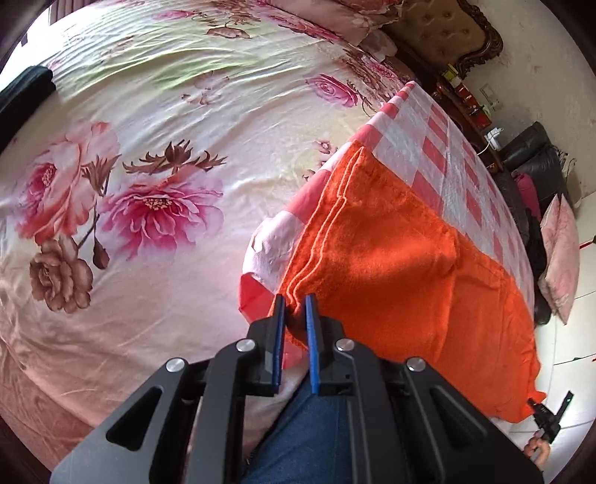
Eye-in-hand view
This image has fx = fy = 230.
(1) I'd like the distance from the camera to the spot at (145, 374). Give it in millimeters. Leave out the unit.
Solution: 149
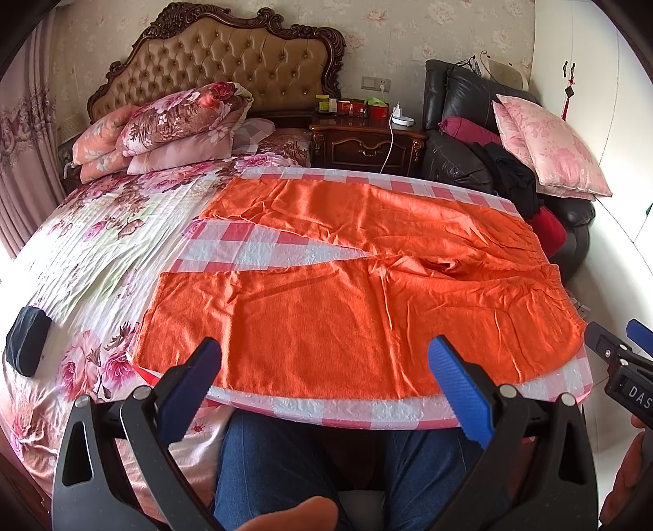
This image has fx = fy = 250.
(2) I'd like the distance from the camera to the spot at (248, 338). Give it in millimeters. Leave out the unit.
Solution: 270
